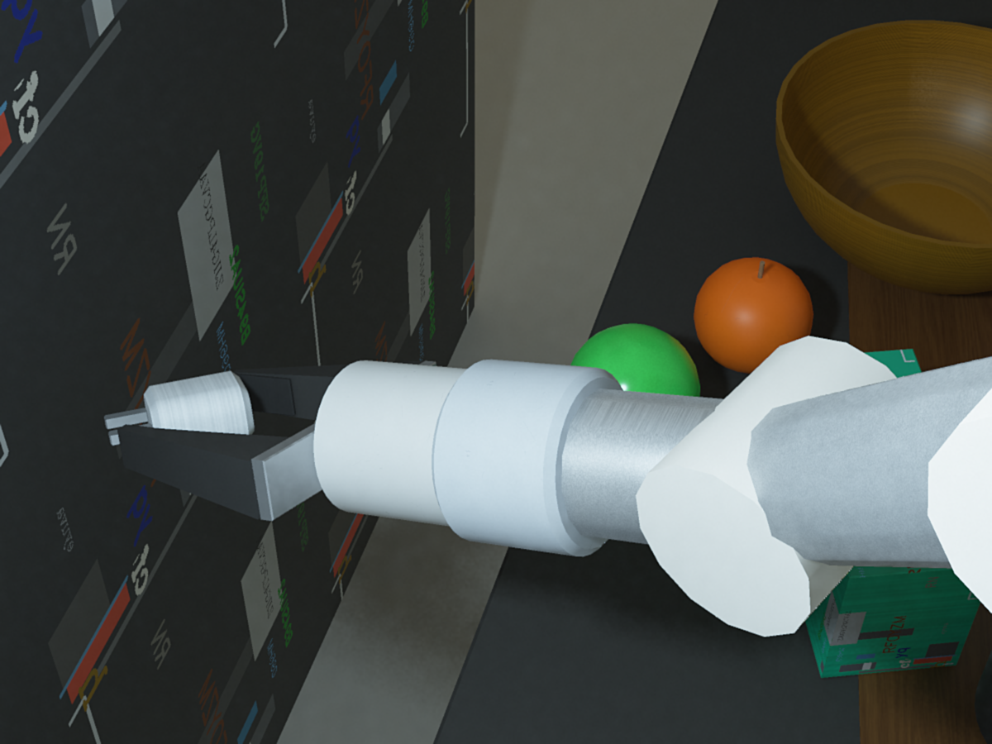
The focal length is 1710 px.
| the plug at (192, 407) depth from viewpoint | 680 millimeters. |
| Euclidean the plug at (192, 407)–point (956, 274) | 409 millimeters. |
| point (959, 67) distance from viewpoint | 990 millimeters. |
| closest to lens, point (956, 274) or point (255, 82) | Point (956, 274). |
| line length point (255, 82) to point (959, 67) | 421 millimeters. |
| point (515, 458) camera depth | 576 millimeters. |
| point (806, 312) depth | 873 millimeters. |
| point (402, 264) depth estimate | 1486 millimeters. |
